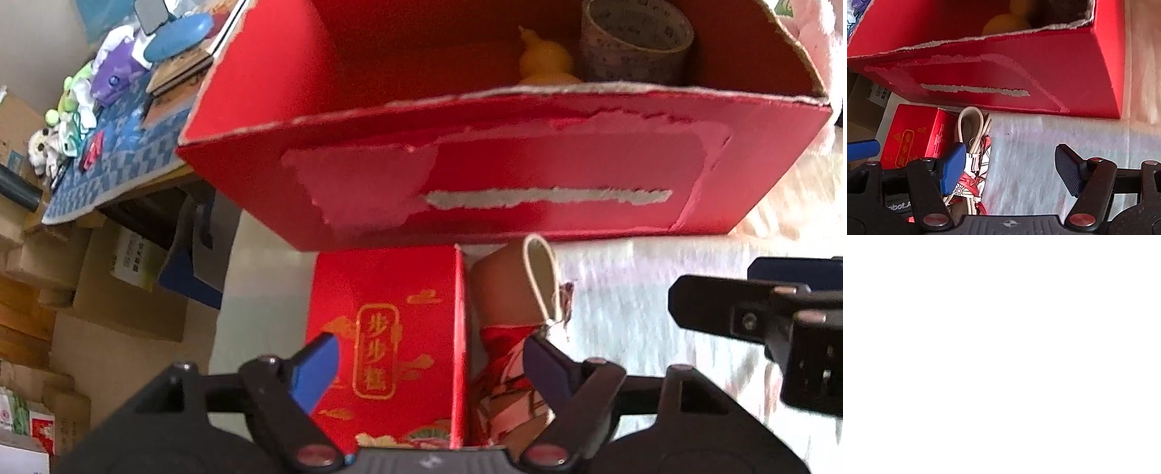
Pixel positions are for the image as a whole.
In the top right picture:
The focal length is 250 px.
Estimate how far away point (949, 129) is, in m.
0.263
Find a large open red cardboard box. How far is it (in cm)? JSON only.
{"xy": [1010, 77], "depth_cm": 17.4}
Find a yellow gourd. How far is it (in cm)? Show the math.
Position in the image: (1010, 17)
Edge pixels: (984, 26), (1026, 20)
Size in pixels = sqrt((1026 - 984)**2 + (26 - 20)**2) = 42 px
Real size ~ 4.5 cm
Distance from the camera = focal length * real size / size in pixels = 250 * 4.5 / 42 = 26.8 cm
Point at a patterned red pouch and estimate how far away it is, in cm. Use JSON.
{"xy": [968, 185], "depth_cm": 21.3}
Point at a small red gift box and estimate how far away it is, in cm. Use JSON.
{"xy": [917, 133], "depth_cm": 25.7}
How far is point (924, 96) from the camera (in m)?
0.284
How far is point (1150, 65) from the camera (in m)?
0.210
